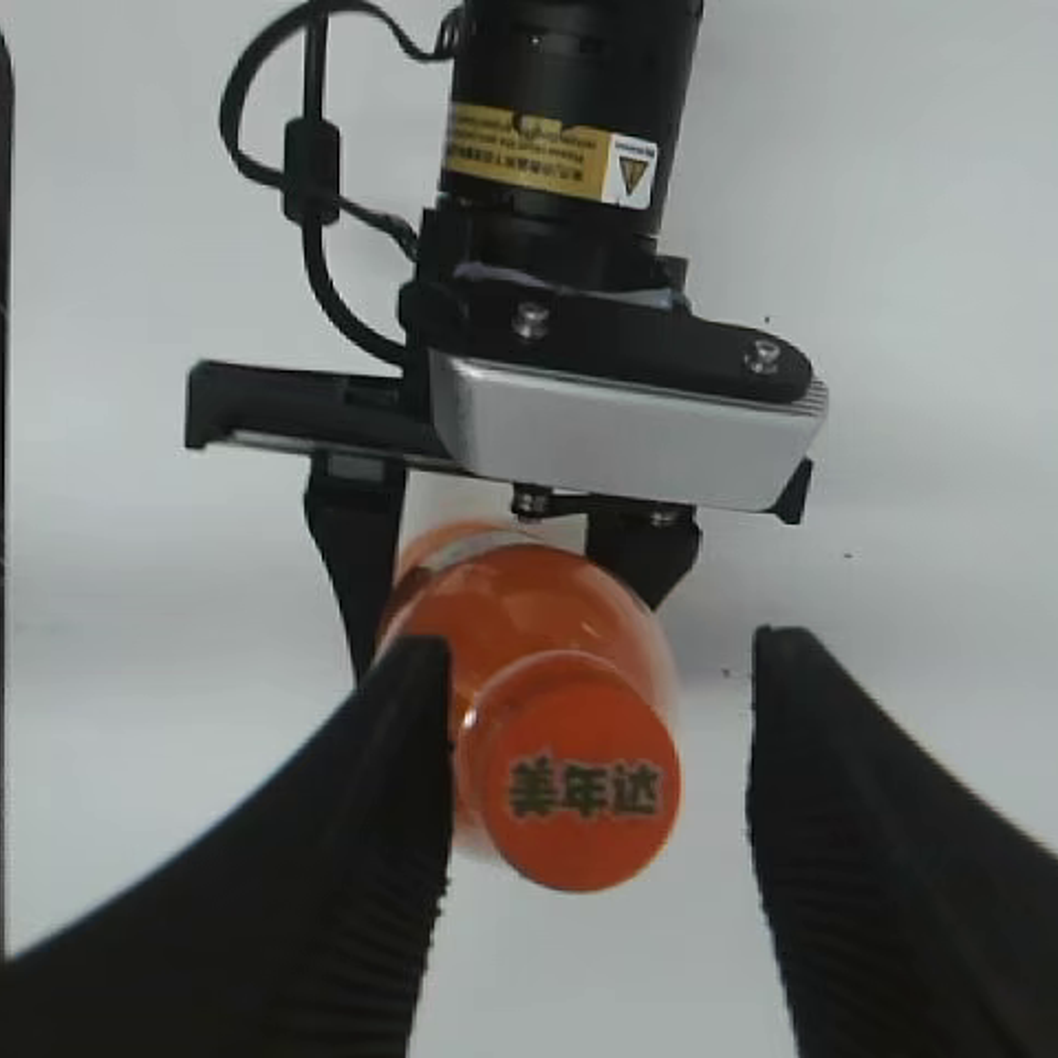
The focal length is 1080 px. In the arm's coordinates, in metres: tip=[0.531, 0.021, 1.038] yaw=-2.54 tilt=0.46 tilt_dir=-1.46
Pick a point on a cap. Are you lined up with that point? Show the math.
Cap: at (565, 796)
Where the gripper would land: (505, 620)
Offset right in the picture ≈ 0.003 m
Offset up in the picture ≈ -0.020 m
Picture right, in the arm's axes = (cos(yaw), sin(yaw)) = (cos(-2.54), sin(-2.54)) = (-0.824, -0.566)
Picture up, in the arm's axes = (-sin(yaw), cos(yaw)) = (0.566, -0.824)
Move = offset right × picture right + offset up × picture up = 0.003 × (-0.824, -0.566) + (-0.020) × (0.566, -0.824) = (-0.014, 0.015) m
Goal = tip + move = (0.531, 0.021) + (-0.014, 0.015) = (0.517, 0.036) m
Length of the move = √((-0.014)² + 0.015²) = 0.021 m
Lined up (within 0.02 m)? 0.021 ≥ 0.02, so no
